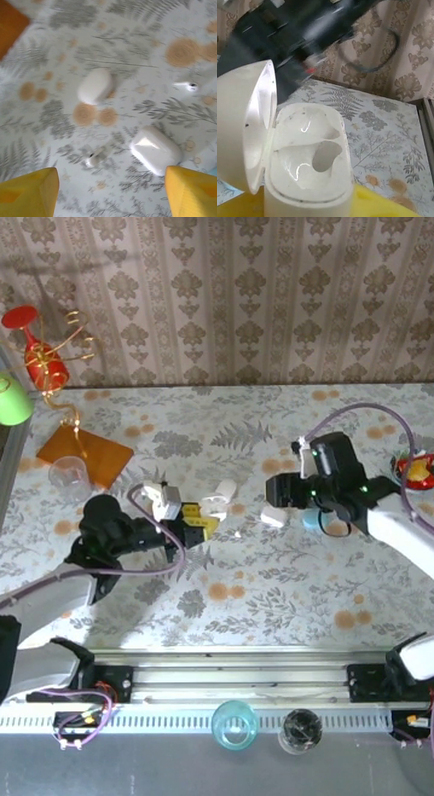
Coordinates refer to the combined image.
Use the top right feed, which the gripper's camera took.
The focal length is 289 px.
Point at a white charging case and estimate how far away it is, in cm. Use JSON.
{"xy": [307, 178], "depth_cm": 6.8}
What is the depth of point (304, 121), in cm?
8.4
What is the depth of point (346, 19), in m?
0.230
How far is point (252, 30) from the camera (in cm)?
19.4
